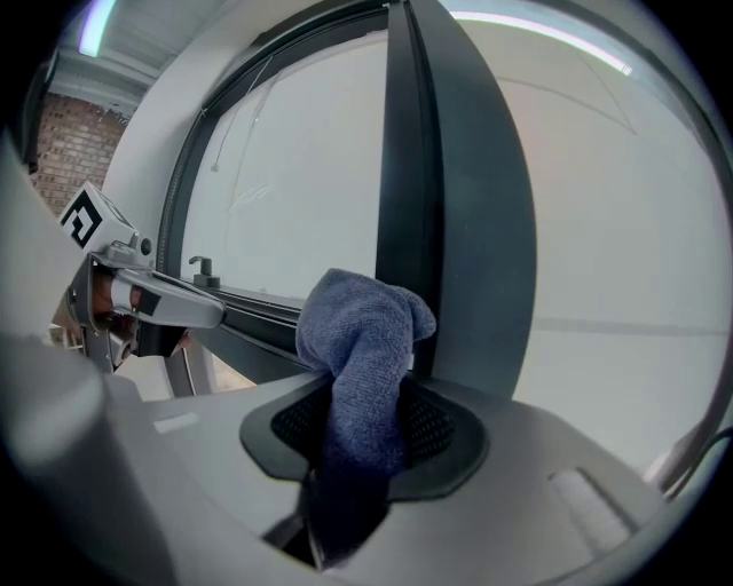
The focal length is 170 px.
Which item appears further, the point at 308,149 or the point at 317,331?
the point at 308,149

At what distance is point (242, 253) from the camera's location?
0.308 metres

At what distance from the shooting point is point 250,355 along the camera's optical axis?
0.618 feet

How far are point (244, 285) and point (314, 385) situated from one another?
0.325 m

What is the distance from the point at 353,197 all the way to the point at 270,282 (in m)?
0.195

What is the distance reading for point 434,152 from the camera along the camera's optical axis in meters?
0.098

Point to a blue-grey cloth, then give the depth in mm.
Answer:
[364,342], 78 mm

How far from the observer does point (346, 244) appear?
0.227 meters

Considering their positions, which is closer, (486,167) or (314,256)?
(486,167)

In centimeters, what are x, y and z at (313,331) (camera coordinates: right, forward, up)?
(-3.0, 9.4, -2.4)

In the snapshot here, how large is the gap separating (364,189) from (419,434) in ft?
0.838

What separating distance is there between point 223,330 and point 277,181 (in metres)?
0.275

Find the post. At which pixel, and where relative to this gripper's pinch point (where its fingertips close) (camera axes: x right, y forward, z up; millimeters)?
(448, 228), offset (63, 2, 95)

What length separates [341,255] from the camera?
230 mm

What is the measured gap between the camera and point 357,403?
0.215ft

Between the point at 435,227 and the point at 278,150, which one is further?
the point at 278,150

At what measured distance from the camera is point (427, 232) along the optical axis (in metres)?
0.108

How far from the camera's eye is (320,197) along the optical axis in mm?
241

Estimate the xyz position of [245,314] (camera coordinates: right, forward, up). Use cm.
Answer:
(-15.1, 18.9, -3.2)
